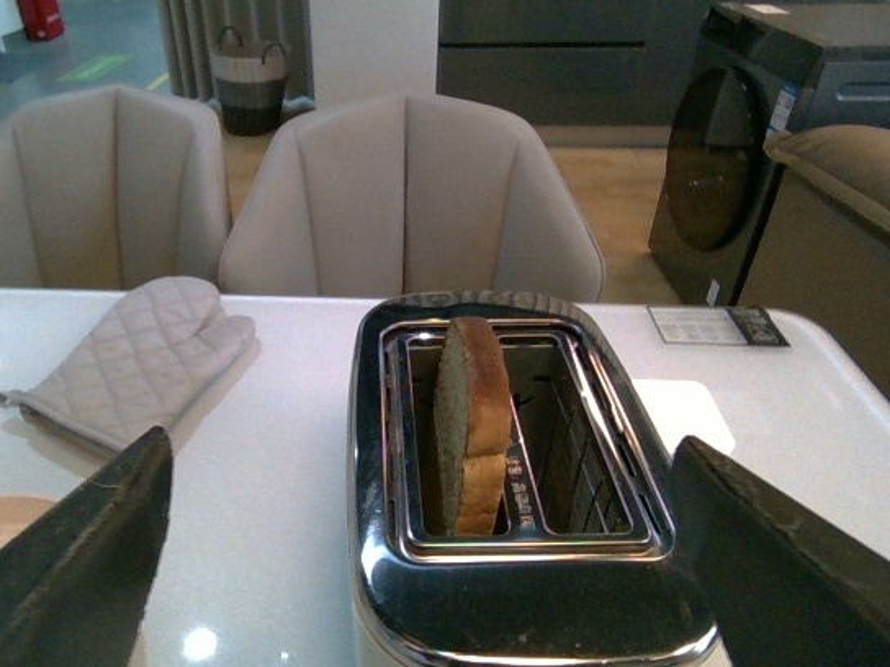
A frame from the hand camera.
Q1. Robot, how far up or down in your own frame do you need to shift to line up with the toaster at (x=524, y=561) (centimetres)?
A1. 15.2cm down in the tool frame.

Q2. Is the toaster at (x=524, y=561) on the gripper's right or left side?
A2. Right, as far as I can tell.

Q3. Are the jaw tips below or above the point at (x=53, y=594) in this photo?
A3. The jaw tips appear above the point at (x=53, y=594) in the photo.

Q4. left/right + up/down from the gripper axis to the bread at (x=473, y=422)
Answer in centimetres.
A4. You'd move 3.9cm right and 11.9cm down.

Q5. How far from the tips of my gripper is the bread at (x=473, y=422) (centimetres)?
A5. My estimate: 19.5cm.

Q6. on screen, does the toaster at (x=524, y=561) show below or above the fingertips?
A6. The toaster at (x=524, y=561) appears below the fingertips in the picture.

